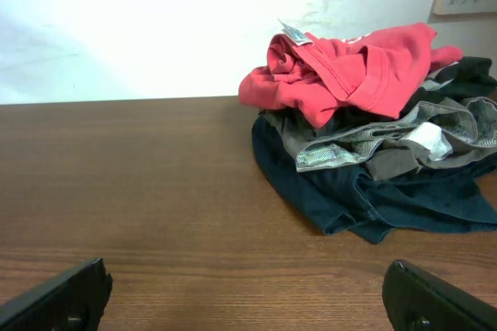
(1) Is the gripper going to be short of the dark navy garment at pixel x=368, y=197 even after moving 30 centimetres in the direction it points?
Solution: no
(2) Which way should the end effector shift to line up with the grey-patterned garment at pixel x=396, y=138, left or right?
Solution: right
(3) Depth of the grey-patterned garment at pixel x=396, y=138 from the viewer in cm? No need to be exact. Write numbers in words.
Solution: thirty centimetres
(4) Is the tool tip left of the dark navy garment at pixel x=368, y=197?
Solution: yes
